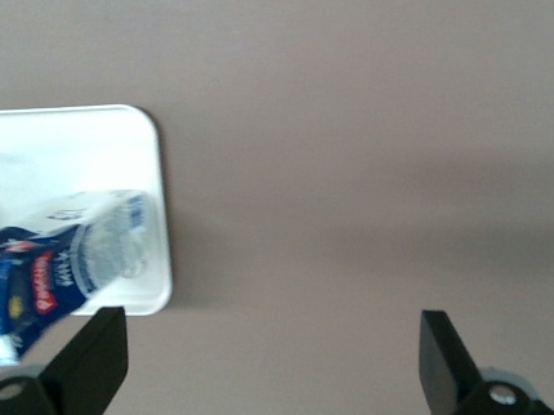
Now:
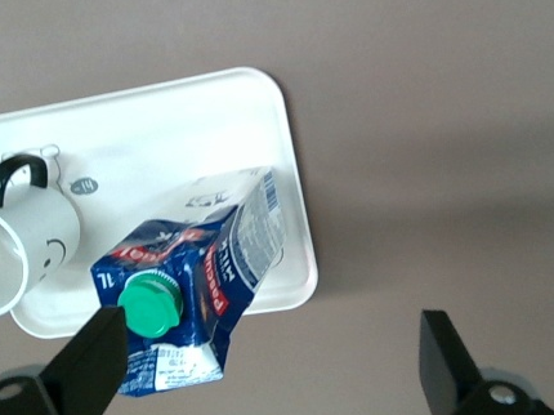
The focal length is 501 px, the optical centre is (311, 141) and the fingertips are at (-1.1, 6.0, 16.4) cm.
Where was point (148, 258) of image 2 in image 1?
out of view
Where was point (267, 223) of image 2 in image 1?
[125, 239]
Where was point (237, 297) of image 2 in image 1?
[69, 300]
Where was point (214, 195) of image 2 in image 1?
[76, 211]
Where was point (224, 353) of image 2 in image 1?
[28, 345]
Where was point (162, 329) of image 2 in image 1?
out of view
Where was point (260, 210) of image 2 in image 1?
[119, 228]
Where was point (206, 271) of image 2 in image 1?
[33, 276]
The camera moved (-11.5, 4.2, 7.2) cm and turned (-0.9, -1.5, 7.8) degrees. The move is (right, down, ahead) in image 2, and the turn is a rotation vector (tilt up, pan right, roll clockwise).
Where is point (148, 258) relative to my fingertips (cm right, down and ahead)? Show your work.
Same point in image 1: out of view, so can't triangulate
Estimated depth ≈ 28.4 cm
Right of the camera = (x − centre x) × depth ÷ focal length = (148 − 311) × 28.4 ÷ 501 = -9.2 cm
Down from the camera = (y − centre y) × depth ÷ focal length = (258 − 141) × 28.4 ÷ 501 = 6.6 cm
Offset = (right, down, depth) − fingertips = (-9.2, 6.6, 28.4) − (-1.1, 6.0, 16.4) = (-8.1, 0.6, 12.0) cm
Between the fingers? no
